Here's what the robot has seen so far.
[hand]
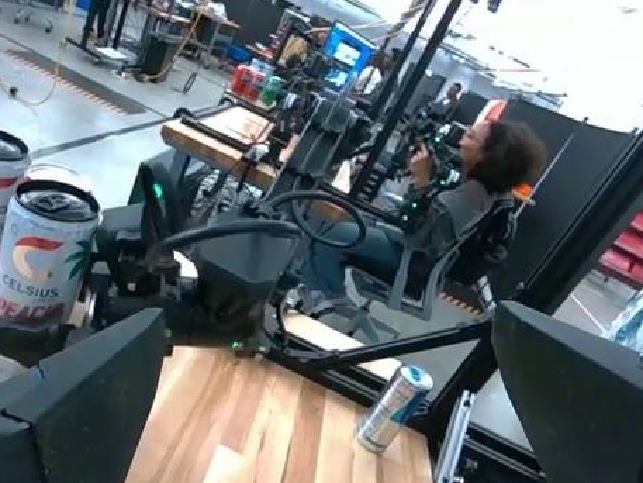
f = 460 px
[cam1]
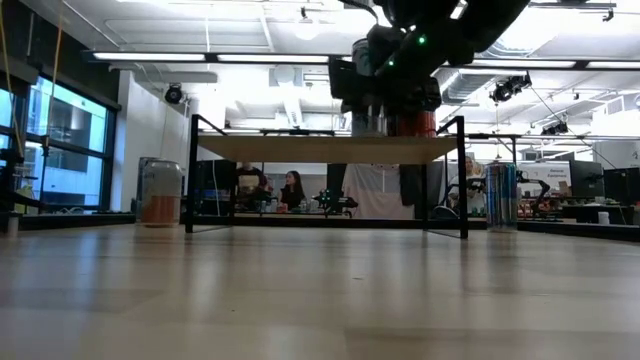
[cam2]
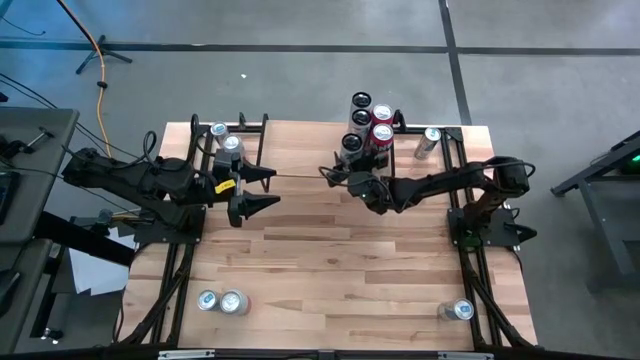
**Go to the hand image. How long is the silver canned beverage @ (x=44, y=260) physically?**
I'd say 99 mm.

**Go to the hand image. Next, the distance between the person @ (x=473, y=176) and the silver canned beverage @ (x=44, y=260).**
Somewhere around 1739 mm.

